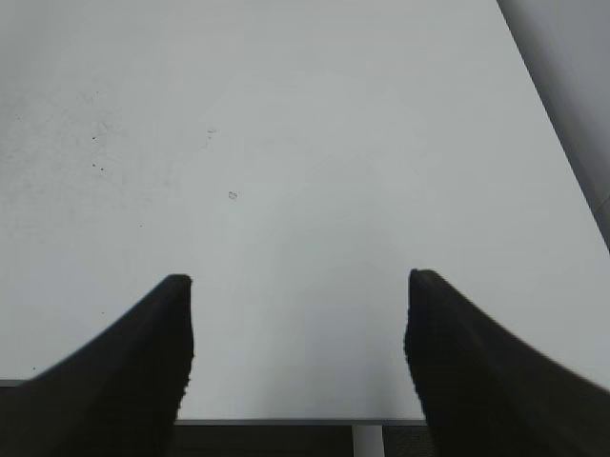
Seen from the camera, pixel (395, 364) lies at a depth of 13.1 inches.
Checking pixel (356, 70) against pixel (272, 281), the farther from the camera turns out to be pixel (356, 70).
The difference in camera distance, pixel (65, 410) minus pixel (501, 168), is -15.0 inches.
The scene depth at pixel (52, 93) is 19.2 inches.
